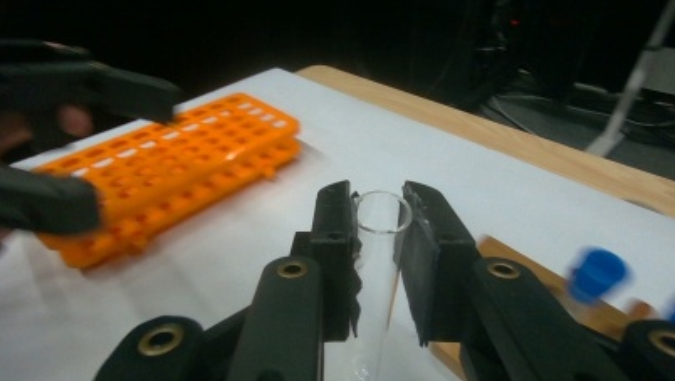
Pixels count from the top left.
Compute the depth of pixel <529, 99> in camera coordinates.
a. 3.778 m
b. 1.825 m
b
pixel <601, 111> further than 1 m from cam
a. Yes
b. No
a
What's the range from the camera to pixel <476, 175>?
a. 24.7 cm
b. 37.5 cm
b
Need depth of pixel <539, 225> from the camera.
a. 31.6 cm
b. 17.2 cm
a
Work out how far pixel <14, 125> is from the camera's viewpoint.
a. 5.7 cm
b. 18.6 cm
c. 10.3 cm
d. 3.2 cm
b
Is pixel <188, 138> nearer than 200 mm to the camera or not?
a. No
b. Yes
a
